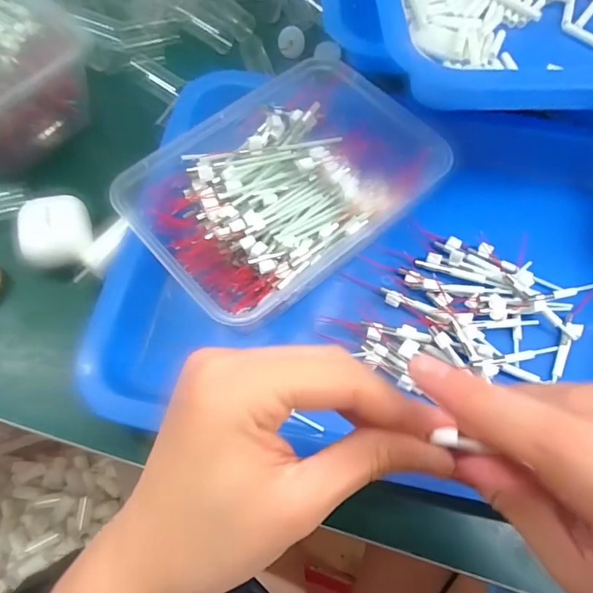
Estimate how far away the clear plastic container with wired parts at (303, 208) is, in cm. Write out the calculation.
Opposite edges: (169, 273), (391, 98)
Actual size ≈ 17.4 cm
Size in pixels = √((391 − 169)² + (273 − 98)²) = 283 px
Focal length ≈ 450 px
Distance = focal length × actual size ÷ size in pixels = 450 × 17.4 ÷ 283 = 27.7 cm
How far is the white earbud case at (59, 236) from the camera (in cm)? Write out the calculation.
Opposite edges: (15, 232), (92, 232)
Actual size ≈ 5.1 cm
Size in pixels = 92 − 15 = 77 px
Distance = focal length × actual size ÷ size in pixels = 450 × 5.1 ÷ 77 = 29.8 cm
